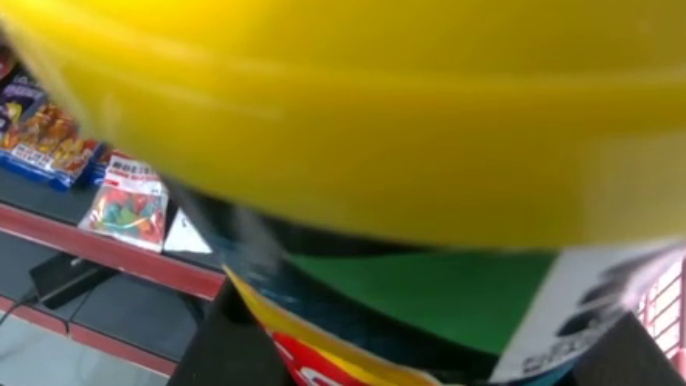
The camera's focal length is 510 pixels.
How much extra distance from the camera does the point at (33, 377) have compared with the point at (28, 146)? 38.3 cm.
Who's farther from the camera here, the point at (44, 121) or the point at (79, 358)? The point at (79, 358).
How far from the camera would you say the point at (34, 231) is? 73.5 cm.
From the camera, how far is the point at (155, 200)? 68.8 cm.
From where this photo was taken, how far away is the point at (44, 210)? 71.8 cm.
